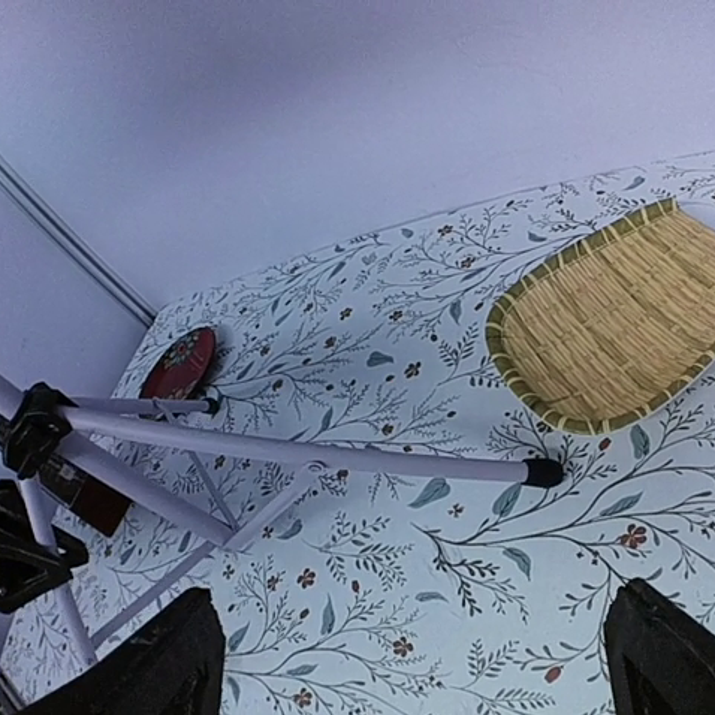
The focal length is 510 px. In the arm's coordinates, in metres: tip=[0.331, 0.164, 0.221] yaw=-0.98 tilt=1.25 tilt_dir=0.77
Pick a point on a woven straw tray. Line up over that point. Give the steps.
Woven straw tray: at (612, 325)
Where the gripper would land: (596, 683)
Error right in the image ≈ 0.068 m
Error up in the image ≈ 0.239 m
Image right, in the arm's axes = (cos(yaw), sin(yaw)) = (cos(-0.98), sin(-0.98)) = (0.557, -0.830)
Image up, in the arm's axes = (-sin(yaw), cos(yaw)) = (0.830, 0.557)
Move = error right × image right + error up × image up = 0.068 × (0.557, -0.830) + 0.239 × (0.830, 0.557) = (0.236, 0.077) m
Goal = tip + move = (0.331, 0.164) + (0.236, 0.077) = (0.567, 0.241) m
Distance to move = √(0.236² + 0.077²) = 0.248 m
Lined up before the move (within 0.02 m)? 0.248 ≥ 0.02, so no
